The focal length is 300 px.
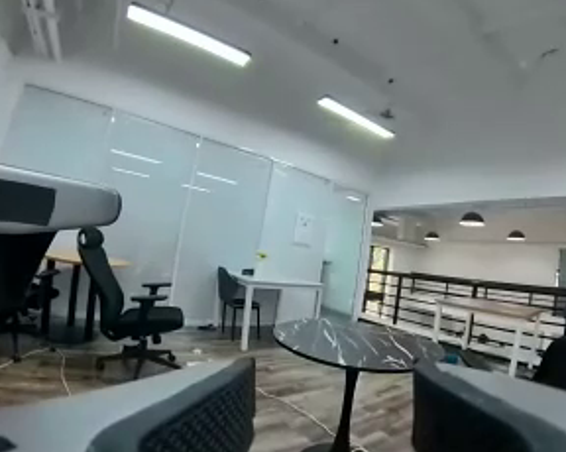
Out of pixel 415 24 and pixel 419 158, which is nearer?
pixel 415 24

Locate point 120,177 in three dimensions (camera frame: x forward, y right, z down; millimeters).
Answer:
(3138, -1785, -512)

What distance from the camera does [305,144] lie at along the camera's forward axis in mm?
4319

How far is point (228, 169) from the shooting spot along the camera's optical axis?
375.6 cm

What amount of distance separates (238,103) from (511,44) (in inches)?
132.51

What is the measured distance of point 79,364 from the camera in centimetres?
188.4

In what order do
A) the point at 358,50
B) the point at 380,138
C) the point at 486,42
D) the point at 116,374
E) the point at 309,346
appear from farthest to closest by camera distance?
the point at 380,138 → the point at 358,50 → the point at 486,42 → the point at 116,374 → the point at 309,346

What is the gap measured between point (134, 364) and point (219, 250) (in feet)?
5.85

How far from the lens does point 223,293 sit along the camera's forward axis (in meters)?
3.33

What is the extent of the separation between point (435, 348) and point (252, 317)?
9.219ft

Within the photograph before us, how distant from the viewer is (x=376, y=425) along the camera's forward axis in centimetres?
161.6

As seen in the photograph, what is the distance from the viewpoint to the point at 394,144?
4.86 m

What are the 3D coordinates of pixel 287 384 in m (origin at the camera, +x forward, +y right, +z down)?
(2.197, 0.009, 1.238)

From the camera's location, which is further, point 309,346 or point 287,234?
point 287,234

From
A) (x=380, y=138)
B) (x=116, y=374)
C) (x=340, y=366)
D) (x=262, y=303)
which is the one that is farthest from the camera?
(x=380, y=138)

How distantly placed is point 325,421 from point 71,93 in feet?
12.62

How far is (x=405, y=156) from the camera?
459.9cm

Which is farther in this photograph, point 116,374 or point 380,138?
point 380,138

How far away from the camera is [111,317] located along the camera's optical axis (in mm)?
1861

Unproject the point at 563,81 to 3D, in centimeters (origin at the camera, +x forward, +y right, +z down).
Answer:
(237.7, 328.4, -177.1)

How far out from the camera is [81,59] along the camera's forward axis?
2837 millimetres

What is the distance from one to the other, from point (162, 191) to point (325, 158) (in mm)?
2419

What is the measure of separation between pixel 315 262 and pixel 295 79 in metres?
2.64
